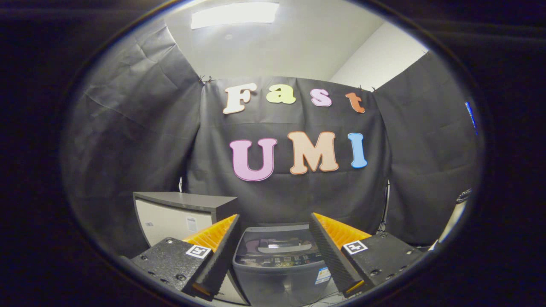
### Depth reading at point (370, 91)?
1238 millimeters

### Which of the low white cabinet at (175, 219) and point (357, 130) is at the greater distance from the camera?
Point (357, 130)

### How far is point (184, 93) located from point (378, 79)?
2175 millimeters

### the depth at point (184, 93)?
818 millimeters

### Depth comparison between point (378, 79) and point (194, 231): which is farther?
Point (378, 79)

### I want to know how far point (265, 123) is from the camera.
990 millimeters

